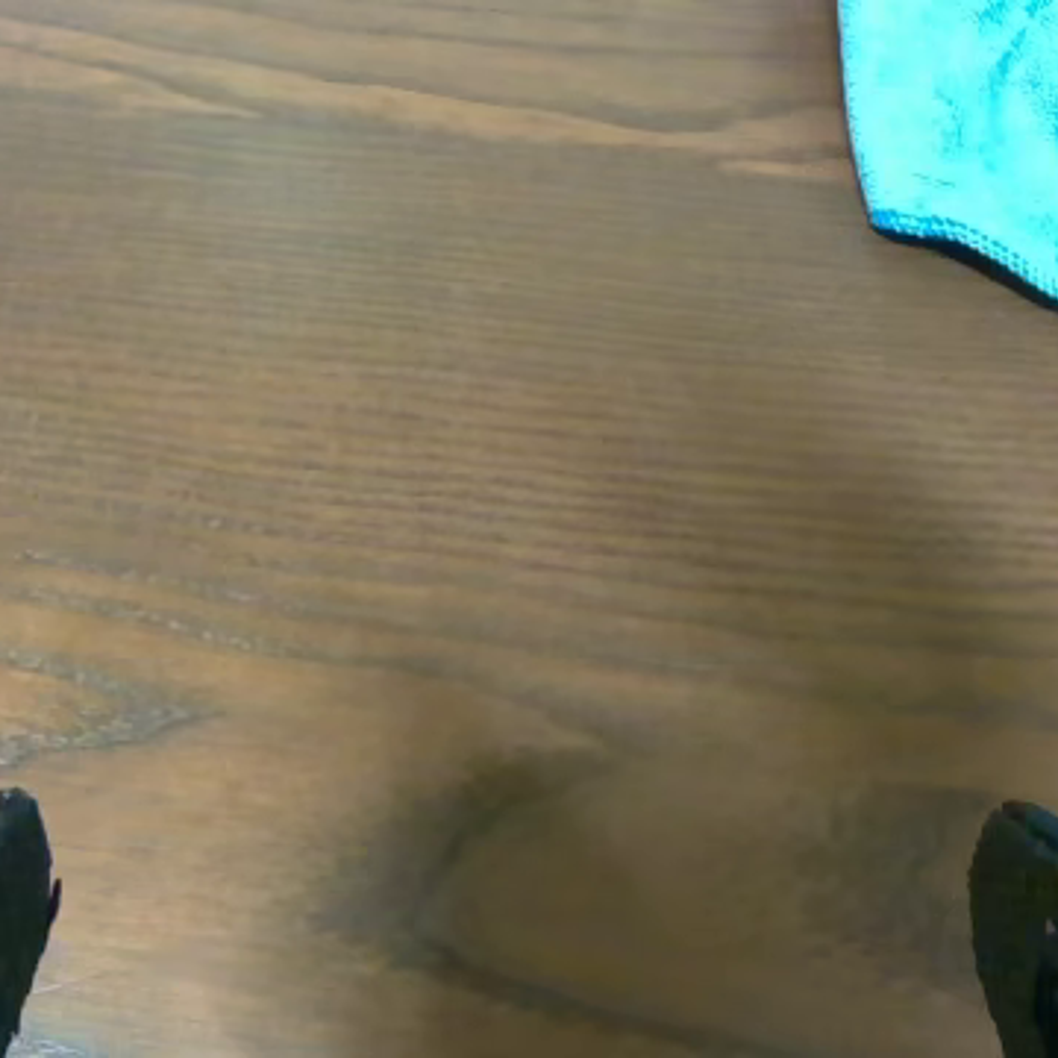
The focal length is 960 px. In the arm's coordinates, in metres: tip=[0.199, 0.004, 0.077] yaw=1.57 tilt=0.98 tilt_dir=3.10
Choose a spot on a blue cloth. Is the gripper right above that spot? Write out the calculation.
Blue cloth: at (1047, 157)
Going straight down, the gripper lands at: (474, 979)
Gap right in the image ~ 0.163 m
Gap up in the image ~ 0.217 m
Image right, in the arm's axes = (cos(yaw), sin(yaw)) = (cos(1.57), sin(1.57)) = (0.001, 1.000)
Image up, in the arm's axes = (-sin(yaw), cos(yaw)) = (-1.000, 0.001)
Move = gap right * image right + gap up * image up = 0.163 * (0.001, 1.000) + 0.217 * (-1.000, 0.001) = (-0.217, 0.163) m
New position = tip + move = (0.199, 0.004) + (-0.217, 0.163) = (-0.018, 0.167) m
Length of the move = sqrt((-0.217)**2 + 0.163**2) = 0.271 m
Lined up (within 0.02 m)? 0.271 >= 0.02, so no
